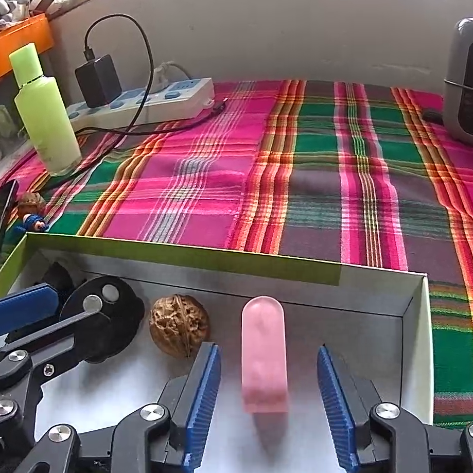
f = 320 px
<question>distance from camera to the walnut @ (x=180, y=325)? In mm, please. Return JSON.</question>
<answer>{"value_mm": 133}</answer>
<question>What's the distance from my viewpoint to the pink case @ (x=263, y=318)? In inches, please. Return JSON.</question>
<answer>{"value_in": 5.1}</answer>
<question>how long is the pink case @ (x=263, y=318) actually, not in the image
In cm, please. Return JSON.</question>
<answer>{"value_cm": 4.8}</answer>
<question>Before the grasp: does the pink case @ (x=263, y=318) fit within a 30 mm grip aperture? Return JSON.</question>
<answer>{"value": true}</answer>
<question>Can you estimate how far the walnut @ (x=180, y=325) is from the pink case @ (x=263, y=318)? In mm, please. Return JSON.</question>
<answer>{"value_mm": 37}</answer>
